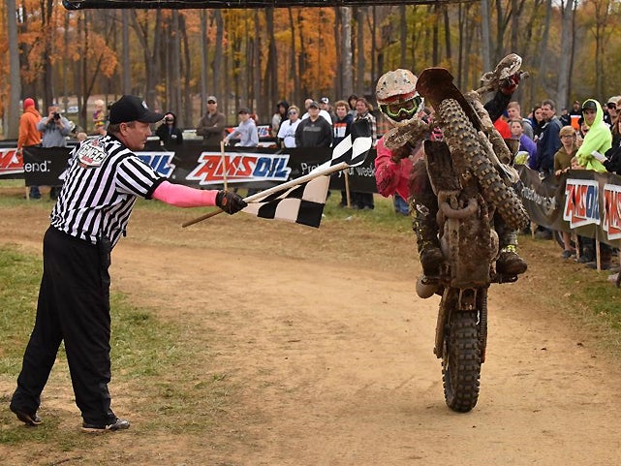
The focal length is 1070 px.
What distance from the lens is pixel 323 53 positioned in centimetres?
5525

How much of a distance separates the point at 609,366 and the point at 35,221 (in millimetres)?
13726

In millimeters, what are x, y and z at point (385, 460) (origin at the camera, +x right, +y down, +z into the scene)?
(443, 1351, 6317)

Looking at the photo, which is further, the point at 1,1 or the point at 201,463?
the point at 1,1

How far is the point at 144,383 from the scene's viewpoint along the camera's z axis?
8462mm

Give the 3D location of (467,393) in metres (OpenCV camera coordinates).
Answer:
(1.07, 1.10, 7.27)

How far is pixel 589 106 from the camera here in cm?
1465

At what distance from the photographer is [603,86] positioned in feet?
187

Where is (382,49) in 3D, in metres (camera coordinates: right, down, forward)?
(3.21, -8.21, 47.73)

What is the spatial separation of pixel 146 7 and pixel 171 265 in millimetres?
3921

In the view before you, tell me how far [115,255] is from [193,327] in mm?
5299

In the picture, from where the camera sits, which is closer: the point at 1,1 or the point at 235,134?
the point at 235,134

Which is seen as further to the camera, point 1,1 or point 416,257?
point 1,1

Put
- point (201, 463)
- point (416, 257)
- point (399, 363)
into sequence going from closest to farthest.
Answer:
point (201, 463), point (399, 363), point (416, 257)

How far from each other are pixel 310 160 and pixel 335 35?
29.2 meters

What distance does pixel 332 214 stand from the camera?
21.0 meters

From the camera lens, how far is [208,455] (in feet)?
21.1

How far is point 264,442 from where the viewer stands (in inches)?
266

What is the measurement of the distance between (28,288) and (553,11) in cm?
5186

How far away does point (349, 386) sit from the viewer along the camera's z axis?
8.40m

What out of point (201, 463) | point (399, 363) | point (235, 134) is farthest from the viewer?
point (235, 134)

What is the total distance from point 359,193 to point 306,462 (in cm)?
1565

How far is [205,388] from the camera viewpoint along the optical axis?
8295mm
